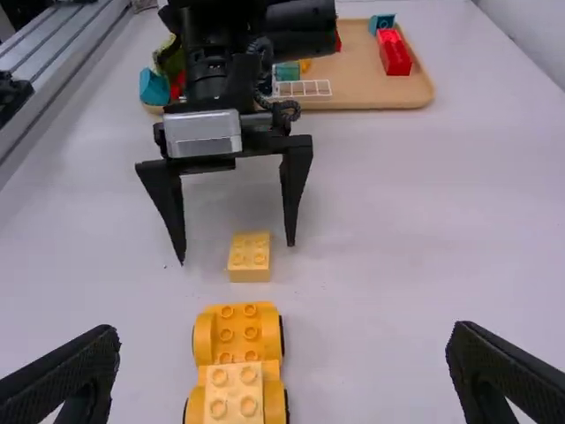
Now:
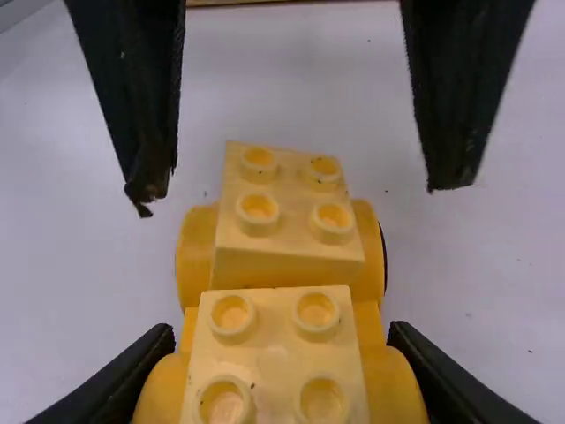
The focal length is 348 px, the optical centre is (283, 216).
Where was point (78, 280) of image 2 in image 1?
[132, 349]
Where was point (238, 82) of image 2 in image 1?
[215, 198]
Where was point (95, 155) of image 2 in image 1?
[128, 261]
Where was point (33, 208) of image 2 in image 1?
[97, 302]
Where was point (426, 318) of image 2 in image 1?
[304, 368]
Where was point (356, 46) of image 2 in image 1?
hidden
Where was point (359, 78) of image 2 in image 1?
hidden
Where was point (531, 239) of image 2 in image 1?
[364, 323]
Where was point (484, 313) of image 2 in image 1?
[331, 364]
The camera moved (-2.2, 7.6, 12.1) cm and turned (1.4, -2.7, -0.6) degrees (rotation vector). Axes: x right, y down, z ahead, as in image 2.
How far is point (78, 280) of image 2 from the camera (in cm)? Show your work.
Same point in image 1: (132, 349)
Lens distortion: small
Without the rotation = (132, 349) rotated by (-1.4, 2.7, 0.6) degrees = (148, 355)
Disparity in y = 355 - 280 = 75 px
Pixels from centre = 355 - 216 = 139 px
Depth = (focal length * move down - pixels from centre * move ahead) / disparity = (348 * 7.6 - 139 * 12.1) / 75 = (2644.8 - 1681.9) / 75 = 962.9 / 75 = 12.8 cm
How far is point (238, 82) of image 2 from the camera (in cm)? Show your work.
Same point in image 1: (215, 198)
Lens distortion: small
Without the rotation = (215, 198) rotated by (-1.4, 2.7, 0.6) degrees = (232, 206)
Disparity in y = 206 - 82 = 124 px
Pixels from centre = 206 - 216 = -10 px
Depth = (focal length * move down - pixels from centre * move ahead) / disparity = (348 * 7.6 - (-10) * 12.1) / 124 = (2644.8 - (-121)) / 124 = 2765.8 / 124 = 22.3 cm
